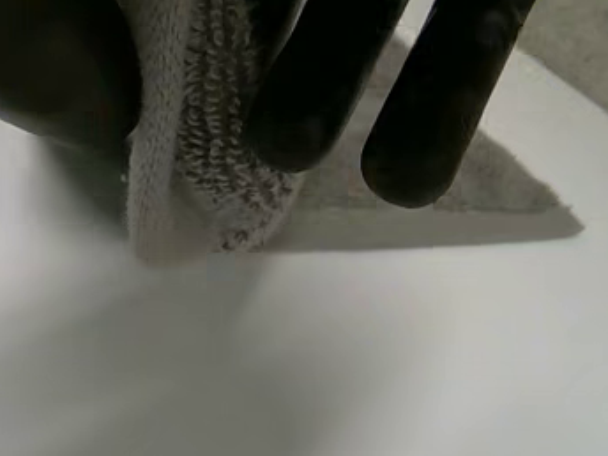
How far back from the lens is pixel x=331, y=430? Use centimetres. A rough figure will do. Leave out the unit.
20
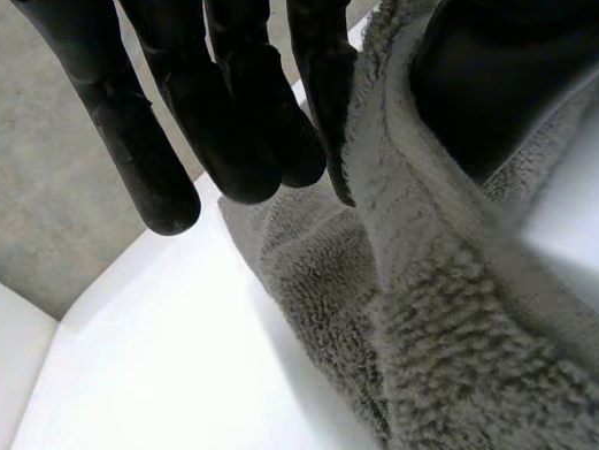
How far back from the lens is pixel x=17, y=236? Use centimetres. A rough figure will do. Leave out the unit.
57
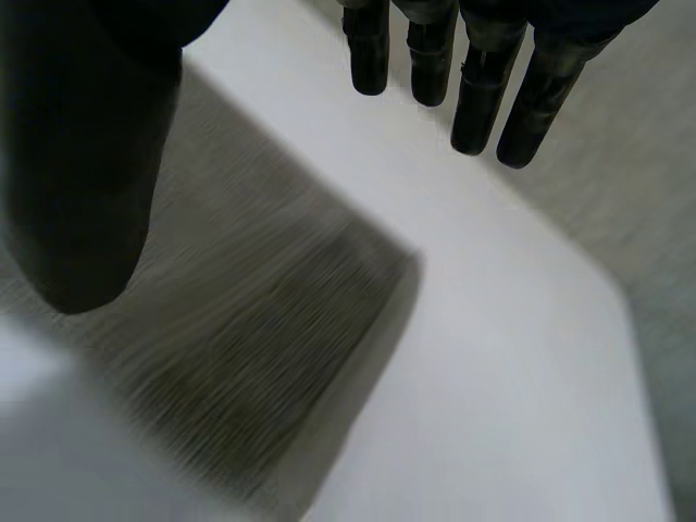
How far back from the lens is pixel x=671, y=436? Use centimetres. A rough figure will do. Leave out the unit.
63
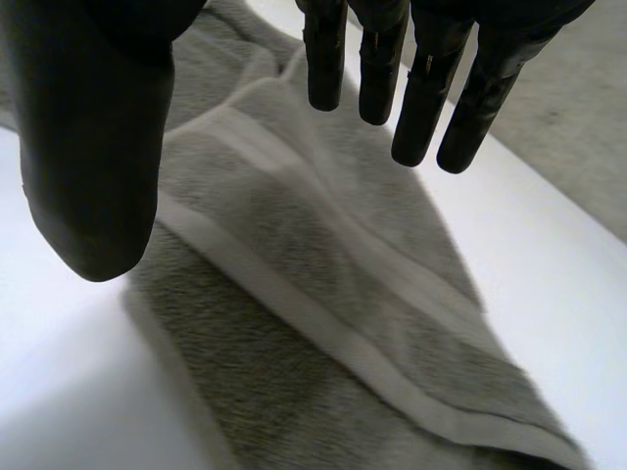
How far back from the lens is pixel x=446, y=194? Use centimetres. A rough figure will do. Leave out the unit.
39
